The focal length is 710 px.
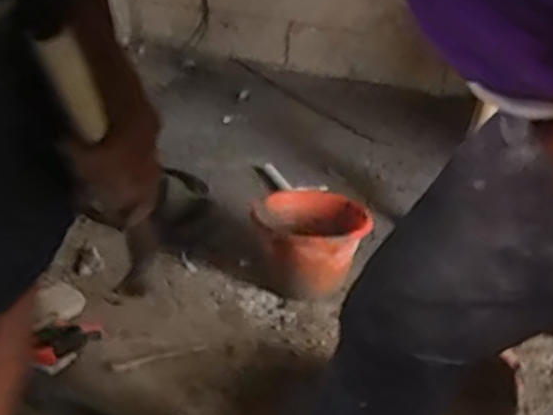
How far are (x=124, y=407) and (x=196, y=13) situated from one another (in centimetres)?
166.5

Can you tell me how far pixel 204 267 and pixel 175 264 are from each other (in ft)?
0.20

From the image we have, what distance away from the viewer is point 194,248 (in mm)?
1522

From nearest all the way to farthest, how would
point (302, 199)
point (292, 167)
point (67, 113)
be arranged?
point (67, 113)
point (302, 199)
point (292, 167)

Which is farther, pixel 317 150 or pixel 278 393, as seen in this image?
pixel 317 150

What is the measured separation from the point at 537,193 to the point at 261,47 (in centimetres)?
193.1

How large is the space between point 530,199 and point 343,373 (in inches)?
12.79

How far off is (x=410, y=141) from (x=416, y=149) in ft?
0.17

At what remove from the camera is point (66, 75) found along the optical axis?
0.48 meters

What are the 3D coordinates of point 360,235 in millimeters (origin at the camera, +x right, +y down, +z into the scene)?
(161, 54, 1347)

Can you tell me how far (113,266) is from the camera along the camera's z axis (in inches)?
58.96

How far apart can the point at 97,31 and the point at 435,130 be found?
1735 millimetres

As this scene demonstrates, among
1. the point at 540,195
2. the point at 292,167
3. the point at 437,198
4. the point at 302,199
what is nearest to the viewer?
the point at 540,195

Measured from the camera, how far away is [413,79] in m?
2.35

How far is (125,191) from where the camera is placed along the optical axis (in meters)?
0.56

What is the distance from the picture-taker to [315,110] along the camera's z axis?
7.296 ft

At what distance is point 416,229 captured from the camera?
67.2 centimetres

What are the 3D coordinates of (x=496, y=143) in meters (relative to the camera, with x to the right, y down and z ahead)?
(0.192, -0.056, 0.612)

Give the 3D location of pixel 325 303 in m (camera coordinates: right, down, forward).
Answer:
(0.099, 0.193, 1.418)

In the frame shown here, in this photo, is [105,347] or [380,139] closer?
[105,347]

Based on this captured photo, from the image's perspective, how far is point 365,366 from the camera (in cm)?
76.0

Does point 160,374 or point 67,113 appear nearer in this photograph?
point 67,113

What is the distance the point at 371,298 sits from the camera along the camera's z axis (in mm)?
703
